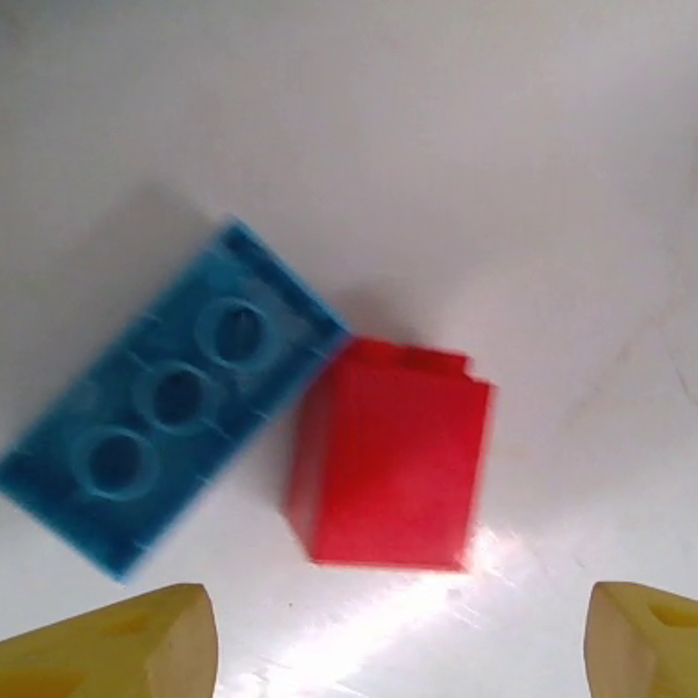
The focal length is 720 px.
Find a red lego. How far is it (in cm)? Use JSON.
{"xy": [384, 473], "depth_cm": 13.4}
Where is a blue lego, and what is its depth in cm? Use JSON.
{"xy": [235, 339], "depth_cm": 13.5}
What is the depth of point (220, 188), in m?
0.15
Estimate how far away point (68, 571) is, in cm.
14.8
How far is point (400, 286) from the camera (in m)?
0.17
